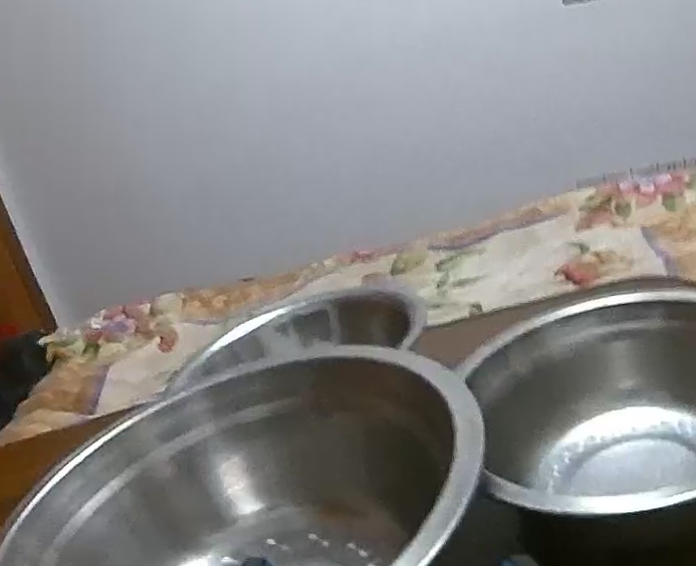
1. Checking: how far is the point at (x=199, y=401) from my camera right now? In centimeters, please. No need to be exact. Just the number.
26
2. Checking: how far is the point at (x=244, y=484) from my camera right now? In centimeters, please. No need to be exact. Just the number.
25
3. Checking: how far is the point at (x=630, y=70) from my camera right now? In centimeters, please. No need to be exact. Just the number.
197
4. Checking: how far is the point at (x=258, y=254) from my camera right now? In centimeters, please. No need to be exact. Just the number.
232
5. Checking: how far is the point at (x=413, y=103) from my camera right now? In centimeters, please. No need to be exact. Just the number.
210
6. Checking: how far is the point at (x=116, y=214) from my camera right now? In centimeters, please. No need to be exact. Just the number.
234
